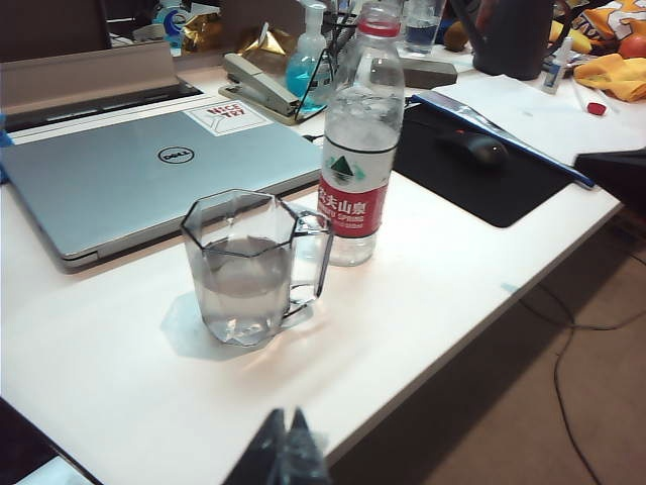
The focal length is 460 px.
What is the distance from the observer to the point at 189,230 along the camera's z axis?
0.303 meters

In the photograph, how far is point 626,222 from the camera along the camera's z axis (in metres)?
1.885

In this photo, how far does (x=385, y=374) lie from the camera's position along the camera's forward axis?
0.354 m

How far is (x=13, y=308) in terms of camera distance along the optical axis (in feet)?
1.199

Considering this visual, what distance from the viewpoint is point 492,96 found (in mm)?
822

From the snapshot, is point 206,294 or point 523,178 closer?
point 206,294

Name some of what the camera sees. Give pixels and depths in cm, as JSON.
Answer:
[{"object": "grey Dell laptop", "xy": [140, 174], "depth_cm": 49.7}, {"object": "mug", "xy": [248, 266], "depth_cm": 30.0}, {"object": "bottle", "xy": [360, 143], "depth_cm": 37.0}]

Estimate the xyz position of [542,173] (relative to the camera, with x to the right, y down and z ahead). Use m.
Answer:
(0.290, -0.097, 0.634)

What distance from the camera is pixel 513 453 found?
3.564ft

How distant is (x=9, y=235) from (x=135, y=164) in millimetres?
143

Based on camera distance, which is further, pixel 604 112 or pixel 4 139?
pixel 604 112

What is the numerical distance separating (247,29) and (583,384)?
122.2 cm

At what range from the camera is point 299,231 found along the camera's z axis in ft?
1.044

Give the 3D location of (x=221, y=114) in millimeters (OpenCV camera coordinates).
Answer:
(-152, -178, 635)

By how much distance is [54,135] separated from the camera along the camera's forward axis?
1.909 ft

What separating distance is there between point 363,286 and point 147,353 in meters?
0.192

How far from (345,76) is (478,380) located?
3.556 ft

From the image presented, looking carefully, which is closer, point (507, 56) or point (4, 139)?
point (4, 139)
